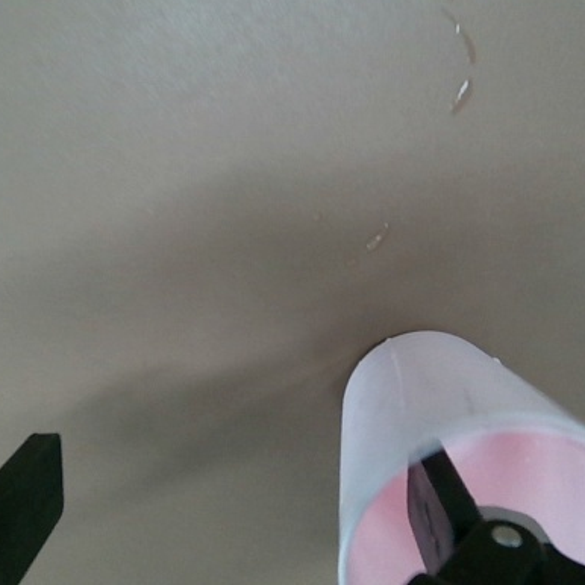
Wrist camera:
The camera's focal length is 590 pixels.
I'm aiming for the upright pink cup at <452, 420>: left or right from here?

right

